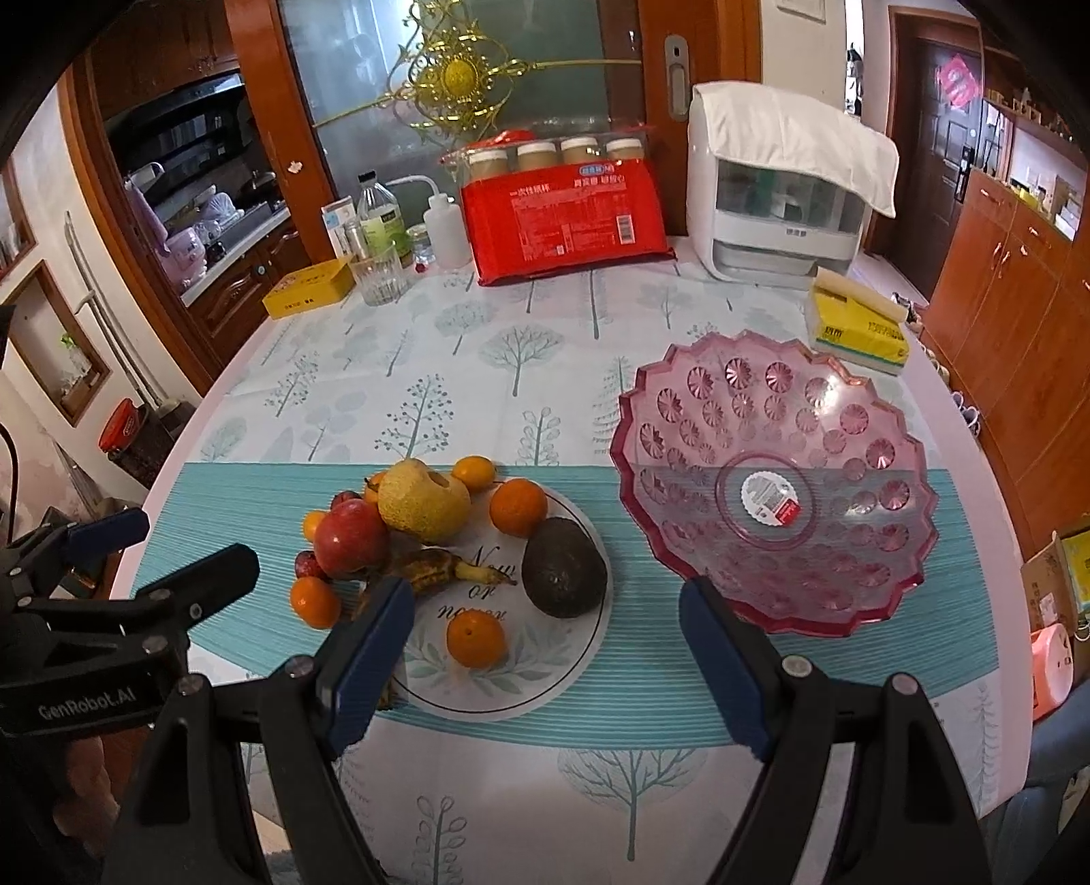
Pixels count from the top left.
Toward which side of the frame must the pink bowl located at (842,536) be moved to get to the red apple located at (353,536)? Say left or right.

left

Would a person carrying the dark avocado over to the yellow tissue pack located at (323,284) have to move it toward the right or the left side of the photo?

left

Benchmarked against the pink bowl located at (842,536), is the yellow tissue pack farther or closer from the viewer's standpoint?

farther

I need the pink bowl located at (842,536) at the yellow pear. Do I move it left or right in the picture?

left

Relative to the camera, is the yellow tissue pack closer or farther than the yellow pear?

farther

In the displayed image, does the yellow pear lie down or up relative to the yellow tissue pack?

down

